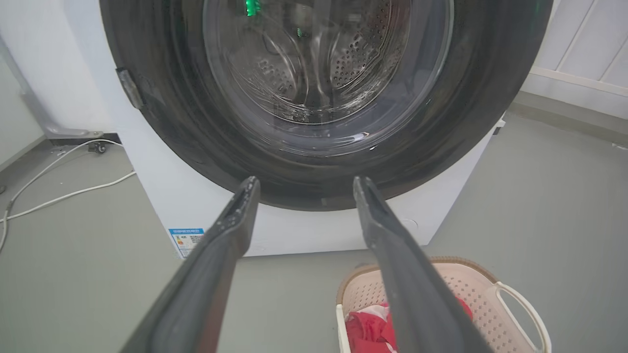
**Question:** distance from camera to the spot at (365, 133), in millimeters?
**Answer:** About 399 mm.

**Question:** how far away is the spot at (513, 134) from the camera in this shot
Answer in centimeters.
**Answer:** Roughly 116.8 cm.

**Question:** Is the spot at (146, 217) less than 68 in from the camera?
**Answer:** yes

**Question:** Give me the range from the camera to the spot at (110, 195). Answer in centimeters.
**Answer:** I'd say 80.1 cm.

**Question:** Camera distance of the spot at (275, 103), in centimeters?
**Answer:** That's 40.9 cm.

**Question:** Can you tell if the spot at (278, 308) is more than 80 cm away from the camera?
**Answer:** no

